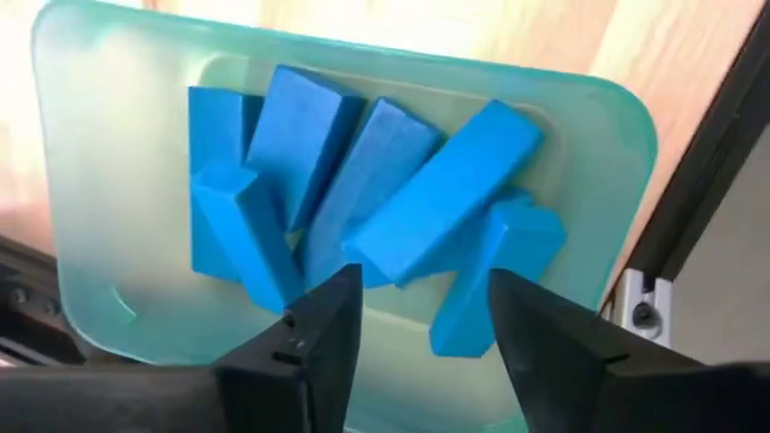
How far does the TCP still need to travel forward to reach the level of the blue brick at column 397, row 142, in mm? Approx. 61 mm.
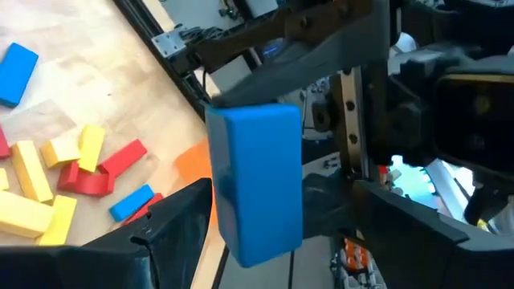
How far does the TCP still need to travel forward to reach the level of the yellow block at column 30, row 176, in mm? Approx. 174 mm.
